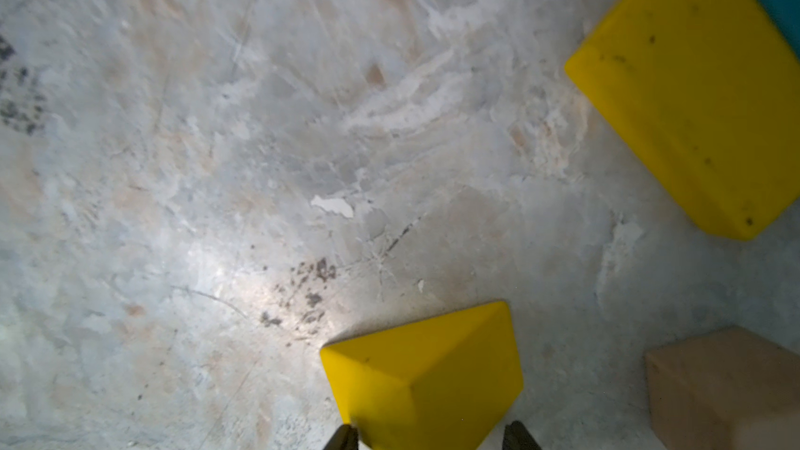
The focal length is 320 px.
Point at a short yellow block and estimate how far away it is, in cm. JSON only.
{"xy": [426, 381], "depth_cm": 7.4}
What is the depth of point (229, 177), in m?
0.084
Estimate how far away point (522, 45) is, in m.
0.079
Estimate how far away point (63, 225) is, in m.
0.086
